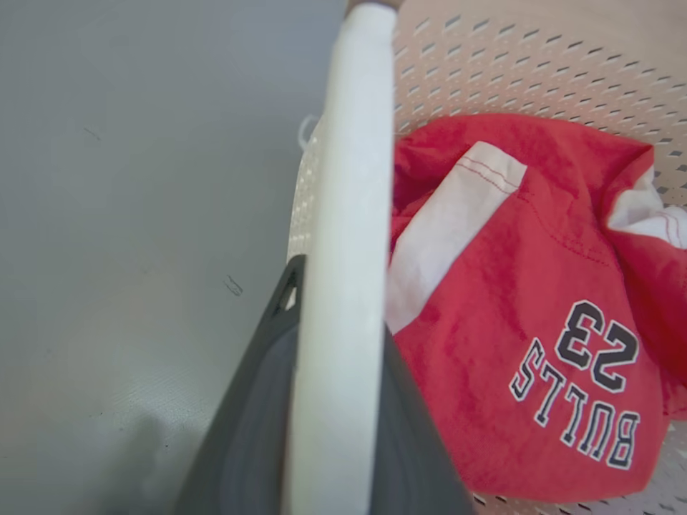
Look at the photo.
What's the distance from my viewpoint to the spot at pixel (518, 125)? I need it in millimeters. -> 172
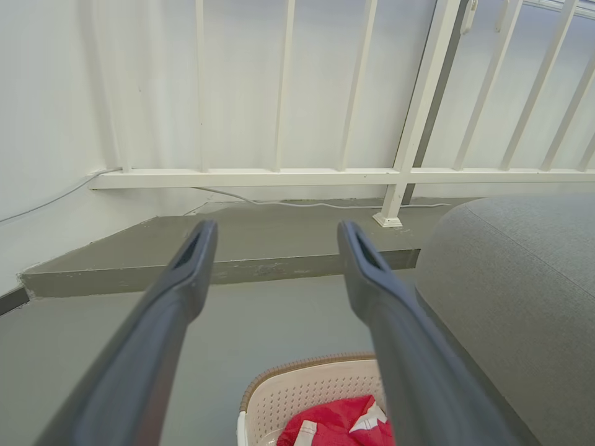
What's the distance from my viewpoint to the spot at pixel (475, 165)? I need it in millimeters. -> 1116
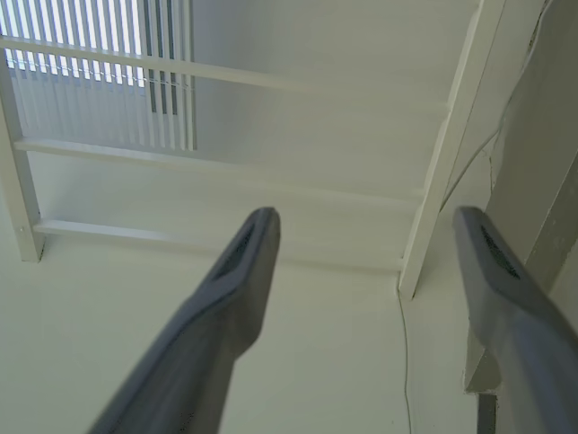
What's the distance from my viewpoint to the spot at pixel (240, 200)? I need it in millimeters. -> 1092
